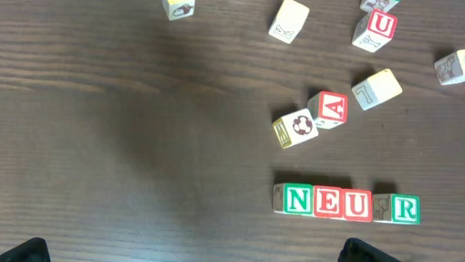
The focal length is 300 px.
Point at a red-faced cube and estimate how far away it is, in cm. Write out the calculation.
Location: (328, 103)
Endpoints: (309, 110), (346, 110)
Apparent size = 346 - 309 = 37 px
Actual size ≈ 3.6 cm
Distance = focal length · actual size / apparent size = 300 · 3.6 / 37 = 29.2 cm
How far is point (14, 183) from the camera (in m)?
0.299
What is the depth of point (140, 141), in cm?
31.6
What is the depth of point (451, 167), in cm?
33.6
